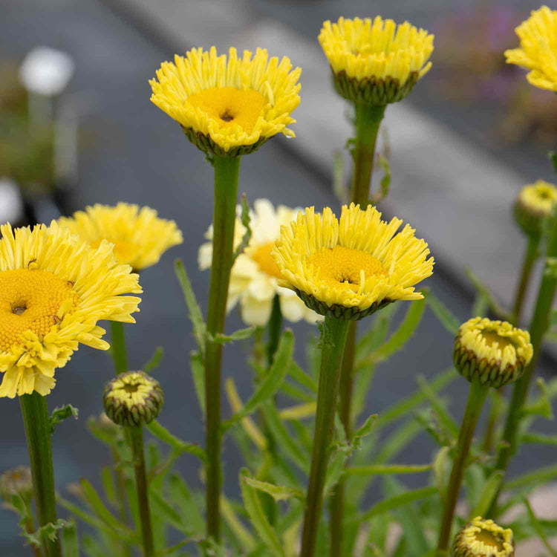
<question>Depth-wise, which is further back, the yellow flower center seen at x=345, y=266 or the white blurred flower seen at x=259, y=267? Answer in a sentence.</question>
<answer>Of the yellow flower center seen at x=345, y=266 and the white blurred flower seen at x=259, y=267, the more remote from the camera is the white blurred flower.</answer>
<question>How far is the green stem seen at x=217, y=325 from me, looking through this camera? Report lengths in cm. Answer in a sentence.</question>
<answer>The depth of the green stem seen at x=217, y=325 is 45 cm.</answer>
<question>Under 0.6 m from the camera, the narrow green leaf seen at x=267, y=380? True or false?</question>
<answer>true</answer>
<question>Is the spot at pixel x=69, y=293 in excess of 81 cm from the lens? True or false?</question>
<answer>false</answer>
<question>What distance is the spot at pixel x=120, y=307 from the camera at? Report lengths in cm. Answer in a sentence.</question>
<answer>The distance from the camera to the spot at pixel x=120, y=307 is 39 cm.</answer>
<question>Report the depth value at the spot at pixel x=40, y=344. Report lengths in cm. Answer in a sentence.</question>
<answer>Measured from the camera, the spot at pixel x=40, y=344 is 38 cm away.</answer>
